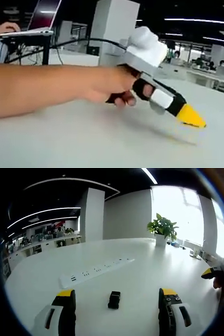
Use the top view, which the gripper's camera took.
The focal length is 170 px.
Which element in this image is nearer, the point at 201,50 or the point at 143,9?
the point at 201,50

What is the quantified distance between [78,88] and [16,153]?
15.0 cm

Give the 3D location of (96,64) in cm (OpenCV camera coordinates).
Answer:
(-21.7, -25.6, 224.4)

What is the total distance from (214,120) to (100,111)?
285mm

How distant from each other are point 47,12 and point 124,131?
771mm

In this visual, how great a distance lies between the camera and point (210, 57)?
447.8cm

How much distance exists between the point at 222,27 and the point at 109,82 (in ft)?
18.496

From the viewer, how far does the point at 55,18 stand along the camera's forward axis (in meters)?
0.729

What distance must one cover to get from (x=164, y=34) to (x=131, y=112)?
5.485 meters

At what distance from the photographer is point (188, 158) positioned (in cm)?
20.2

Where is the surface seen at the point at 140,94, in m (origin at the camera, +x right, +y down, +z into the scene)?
(0.049, 0.018, 0.283)

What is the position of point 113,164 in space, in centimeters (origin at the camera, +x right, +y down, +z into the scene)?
(-0.1, 9.4, 18.6)

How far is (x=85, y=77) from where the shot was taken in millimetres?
293

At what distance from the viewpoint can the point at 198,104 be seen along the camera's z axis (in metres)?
0.497

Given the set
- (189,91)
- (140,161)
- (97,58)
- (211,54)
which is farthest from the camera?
(211,54)

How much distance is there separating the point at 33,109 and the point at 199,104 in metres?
0.489

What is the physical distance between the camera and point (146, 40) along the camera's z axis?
27.5 cm

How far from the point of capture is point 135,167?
0.594 feet

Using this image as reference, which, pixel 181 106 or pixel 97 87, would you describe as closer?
pixel 181 106

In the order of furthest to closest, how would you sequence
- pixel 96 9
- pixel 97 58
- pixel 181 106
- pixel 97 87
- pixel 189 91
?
pixel 96 9 → pixel 97 58 → pixel 189 91 → pixel 97 87 → pixel 181 106

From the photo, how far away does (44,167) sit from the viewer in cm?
16.6

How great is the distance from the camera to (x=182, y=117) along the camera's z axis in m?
0.242

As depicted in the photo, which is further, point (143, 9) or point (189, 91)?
point (143, 9)
